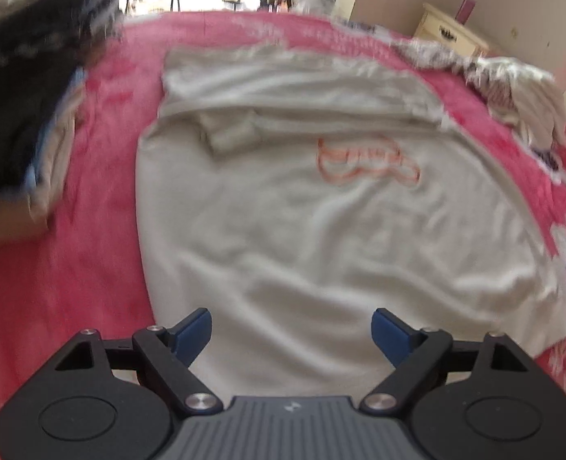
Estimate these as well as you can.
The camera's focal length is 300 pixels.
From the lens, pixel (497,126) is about 57.0 centimetres away.
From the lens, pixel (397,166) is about 35.2 centimetres away.
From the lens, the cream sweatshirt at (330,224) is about 27.2 centimetres away.
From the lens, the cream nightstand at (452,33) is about 113.2 centimetres away.
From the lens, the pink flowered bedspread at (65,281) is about 21.1 centimetres away.
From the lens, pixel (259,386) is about 19.2 centimetres away.
